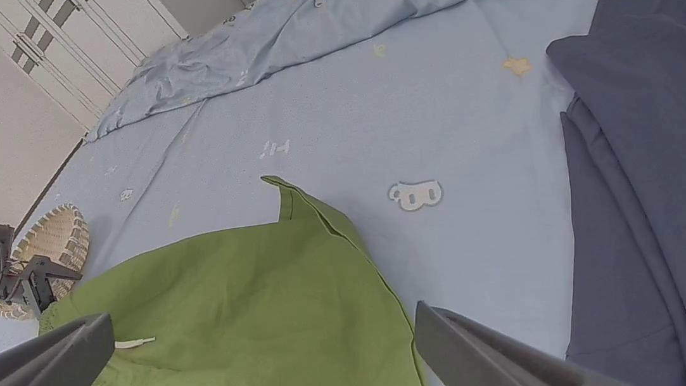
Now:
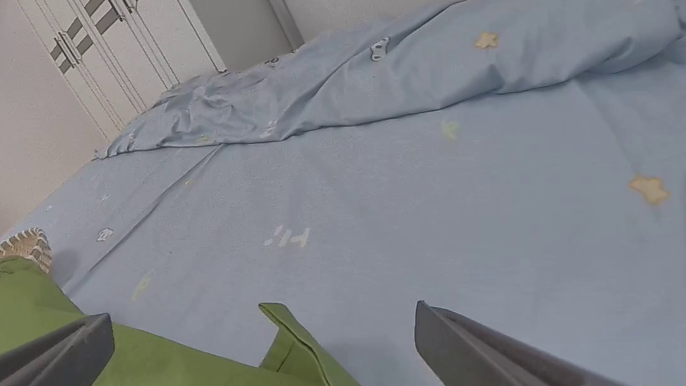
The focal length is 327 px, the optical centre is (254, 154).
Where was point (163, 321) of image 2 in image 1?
[199, 228]
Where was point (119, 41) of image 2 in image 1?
[79, 30]
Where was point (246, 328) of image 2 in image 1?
[263, 207]
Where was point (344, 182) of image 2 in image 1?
[308, 103]
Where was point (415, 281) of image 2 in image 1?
[363, 150]
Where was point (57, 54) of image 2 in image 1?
[19, 56]
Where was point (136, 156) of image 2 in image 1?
[128, 129]
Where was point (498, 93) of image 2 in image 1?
[414, 17]
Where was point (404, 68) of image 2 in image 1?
[340, 10]
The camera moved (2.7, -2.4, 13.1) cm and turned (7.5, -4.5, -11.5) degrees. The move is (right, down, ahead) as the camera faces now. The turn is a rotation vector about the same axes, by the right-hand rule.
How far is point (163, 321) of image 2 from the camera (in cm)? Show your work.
Same point in image 1: (199, 228)
Lens distortion: too large to triangulate
Estimated depth ≈ 31.2 cm
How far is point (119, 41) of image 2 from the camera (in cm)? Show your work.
Same point in image 1: (79, 30)
Lens distortion: too large to triangulate
Estimated depth ≈ 159.4 cm
